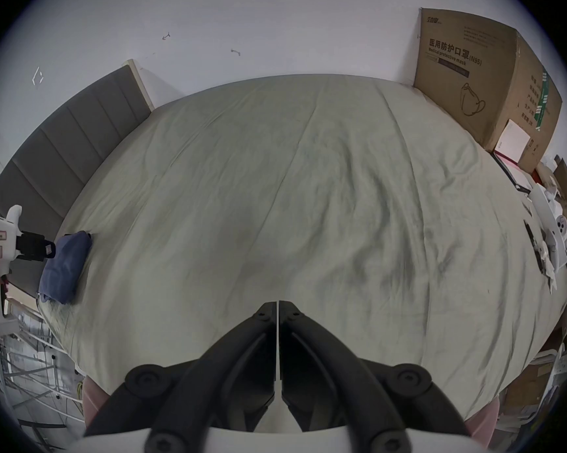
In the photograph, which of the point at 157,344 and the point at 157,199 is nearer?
the point at 157,344

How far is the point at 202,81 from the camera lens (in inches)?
28.50

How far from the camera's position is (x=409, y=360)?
13.2 centimetres

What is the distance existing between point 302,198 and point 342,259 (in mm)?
102

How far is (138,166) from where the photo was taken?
386 millimetres

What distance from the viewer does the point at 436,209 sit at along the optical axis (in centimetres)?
22.6

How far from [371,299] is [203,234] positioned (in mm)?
226

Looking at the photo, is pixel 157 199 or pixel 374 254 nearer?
pixel 374 254

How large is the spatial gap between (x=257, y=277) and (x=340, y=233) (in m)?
0.112

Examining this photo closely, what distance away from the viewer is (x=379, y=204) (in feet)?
0.785

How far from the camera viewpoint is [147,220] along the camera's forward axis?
10.63 inches

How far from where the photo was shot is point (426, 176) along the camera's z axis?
0.265 metres

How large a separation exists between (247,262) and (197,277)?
0.220ft

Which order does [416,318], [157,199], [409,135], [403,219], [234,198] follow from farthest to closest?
[409,135]
[157,199]
[234,198]
[403,219]
[416,318]

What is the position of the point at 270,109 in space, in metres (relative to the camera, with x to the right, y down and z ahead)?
(-0.032, -0.320, 0.444)

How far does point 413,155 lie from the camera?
29.6 centimetres

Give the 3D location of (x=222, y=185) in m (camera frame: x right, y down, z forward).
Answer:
(-0.100, -0.068, 0.291)

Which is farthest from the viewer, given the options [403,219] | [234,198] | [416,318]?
[234,198]

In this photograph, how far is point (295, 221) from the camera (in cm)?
23.9

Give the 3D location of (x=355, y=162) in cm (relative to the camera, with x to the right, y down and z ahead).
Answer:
(12.2, -10.7, 28.9)

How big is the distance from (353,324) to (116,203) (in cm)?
50.9

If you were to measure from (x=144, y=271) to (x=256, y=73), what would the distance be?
0.971m

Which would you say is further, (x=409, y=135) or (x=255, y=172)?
(x=409, y=135)
